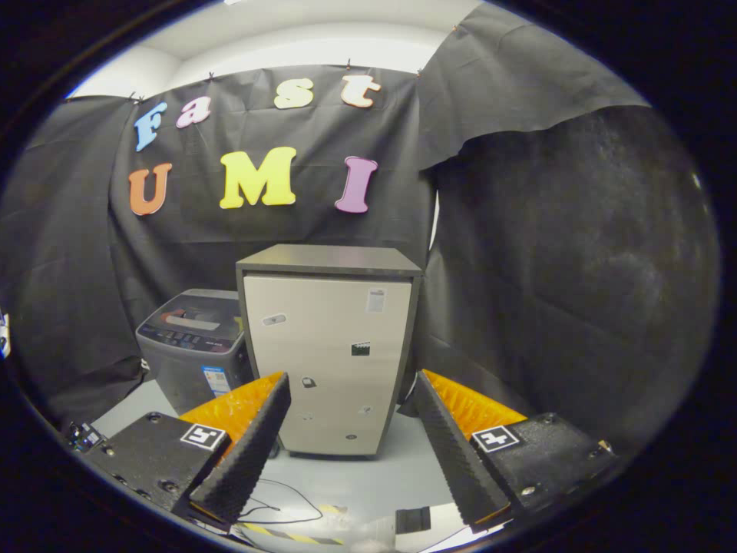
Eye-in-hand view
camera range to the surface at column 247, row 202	38.0 inches
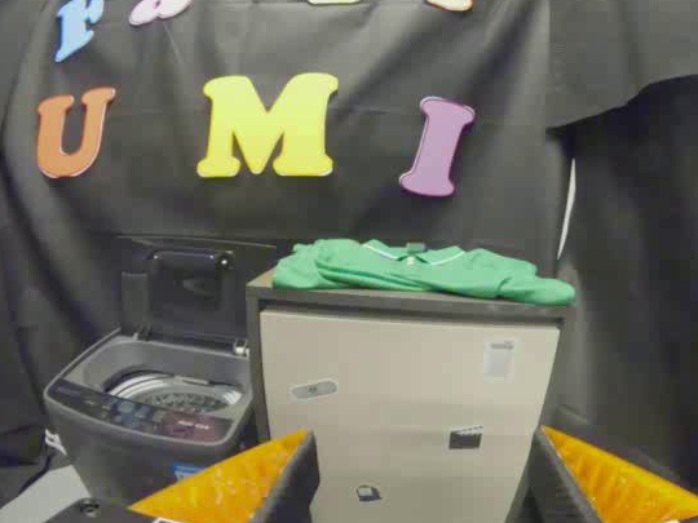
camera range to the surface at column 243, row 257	42.7 inches
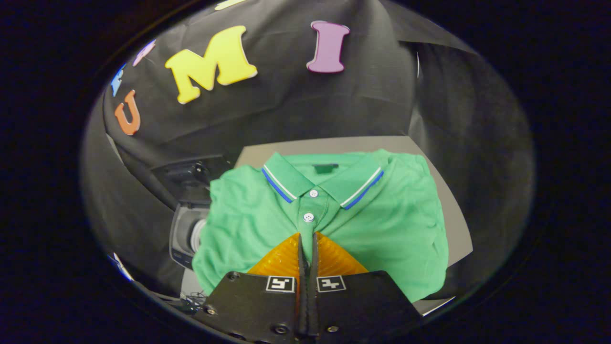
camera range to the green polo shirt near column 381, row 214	5.8 inches
